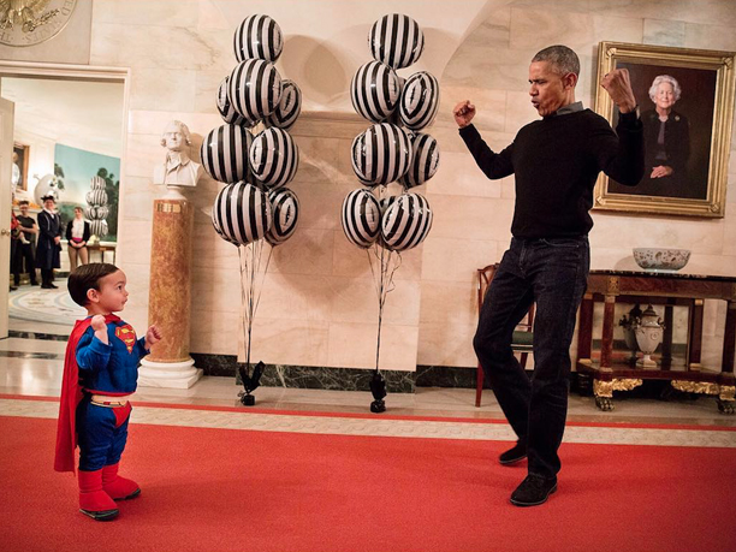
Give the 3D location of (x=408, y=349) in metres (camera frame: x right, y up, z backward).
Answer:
(0.27, -0.49, -4.18)

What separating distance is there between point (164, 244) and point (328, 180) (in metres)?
1.17

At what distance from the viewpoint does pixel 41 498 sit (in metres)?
2.03

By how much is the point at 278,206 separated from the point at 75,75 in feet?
7.10

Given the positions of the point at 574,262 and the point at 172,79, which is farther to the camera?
the point at 172,79

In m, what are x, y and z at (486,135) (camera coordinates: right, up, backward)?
(0.88, 1.04, -4.63)

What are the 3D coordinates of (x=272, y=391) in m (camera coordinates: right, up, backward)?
(-0.62, -0.75, -4.06)

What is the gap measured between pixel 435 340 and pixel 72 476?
2.89m

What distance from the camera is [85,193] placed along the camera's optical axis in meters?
14.7

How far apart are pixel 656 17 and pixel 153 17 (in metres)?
3.72

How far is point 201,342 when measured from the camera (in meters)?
4.56

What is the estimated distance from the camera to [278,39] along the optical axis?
3578 millimetres

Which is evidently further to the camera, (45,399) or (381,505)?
(45,399)

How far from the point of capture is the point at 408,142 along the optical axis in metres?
3.45

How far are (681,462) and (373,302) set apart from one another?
2035 millimetres

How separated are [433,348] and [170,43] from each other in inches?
115

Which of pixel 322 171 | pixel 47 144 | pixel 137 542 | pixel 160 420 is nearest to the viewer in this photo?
pixel 137 542

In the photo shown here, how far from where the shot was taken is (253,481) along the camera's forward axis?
2.31m

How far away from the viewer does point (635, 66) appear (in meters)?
4.67

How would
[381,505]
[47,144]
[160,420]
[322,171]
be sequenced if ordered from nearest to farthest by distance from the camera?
[381,505], [160,420], [322,171], [47,144]

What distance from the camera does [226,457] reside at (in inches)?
102

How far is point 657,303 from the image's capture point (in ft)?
15.0
